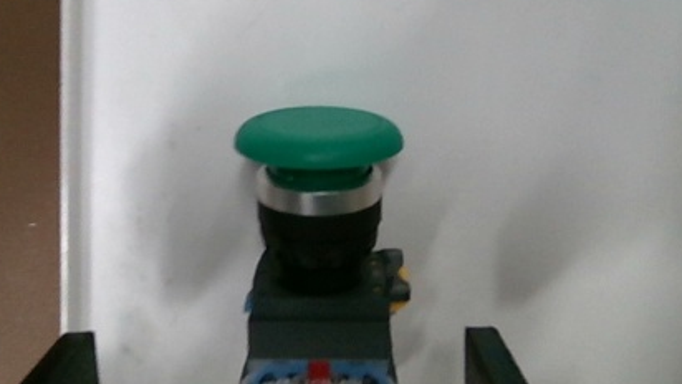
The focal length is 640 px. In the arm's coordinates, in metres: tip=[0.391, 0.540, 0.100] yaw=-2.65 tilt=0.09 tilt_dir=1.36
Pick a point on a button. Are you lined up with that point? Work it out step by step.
Button: at (318, 272)
Spot straight below the gripper: (281, 343)
Gap right in the picture ≈ 0.011 m
Gap up in the picture ≈ 0.026 m
Picture right, in the arm's axes = (cos(yaw), sin(yaw)) = (cos(-2.65), sin(-2.65)) = (-0.882, -0.472)
Picture up, in the arm's axes = (-sin(yaw), cos(yaw)) = (0.472, -0.882)
Move = gap right · picture right + gap up · picture up = 0.011 · (-0.882, -0.472) + 0.026 · (0.472, -0.882) = (0.003, -0.028) m
Goal = tip + move = (0.391, 0.540) + (0.003, -0.028) = (0.394, 0.512) m
Distance to move = √(0.003² + (-0.028)²) = 0.028 m
Lined up (within 0.02 m)? 0.028 ≥ 0.02, so no
